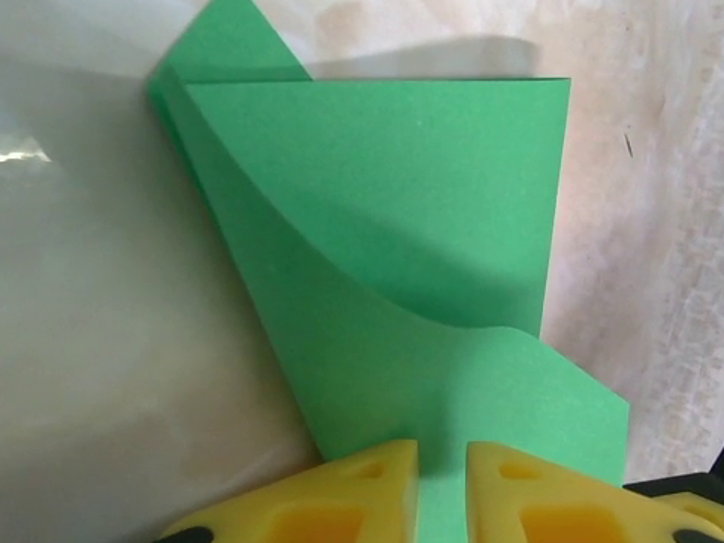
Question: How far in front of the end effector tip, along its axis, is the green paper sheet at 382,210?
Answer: 0.7 centimeters

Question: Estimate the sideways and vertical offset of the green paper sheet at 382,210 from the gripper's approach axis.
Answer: 0.9 centimeters to the left, then 4.1 centimeters up

